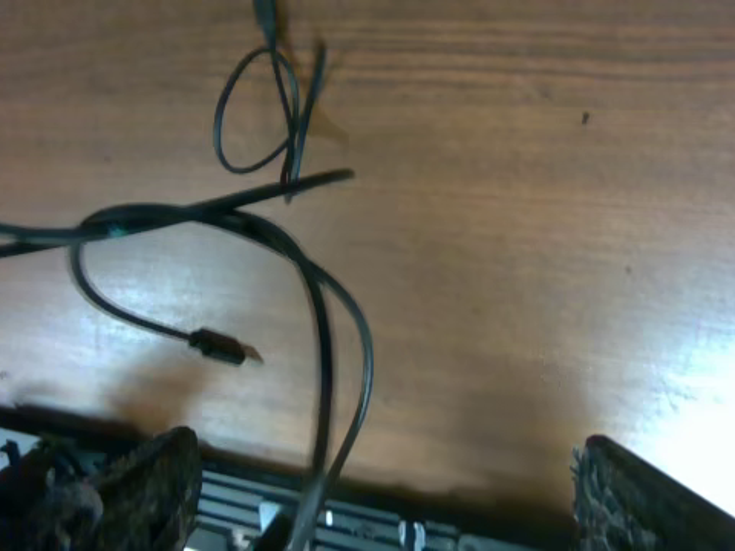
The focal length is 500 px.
Seen from the camera, the surface at (x=711, y=421) lies at a depth of 12.1 in.
The segment joining the surface at (x=660, y=290) and the surface at (x=414, y=426) has a length of 7.9 in.
In the real scene, the surface at (x=732, y=184) and the surface at (x=470, y=233) are separated by 6.0 in, point to point.
The camera is separated from the surface at (x=476, y=427) by 14.4 in.
The camera depth at the surface at (x=660, y=290) is 11.7 in.
Seen from the camera, the surface at (x=718, y=60) lies at a depth of 10.0 in.
The surface at (x=476, y=427) lies at a distance from the surface at (x=718, y=60) of about 10.9 in.
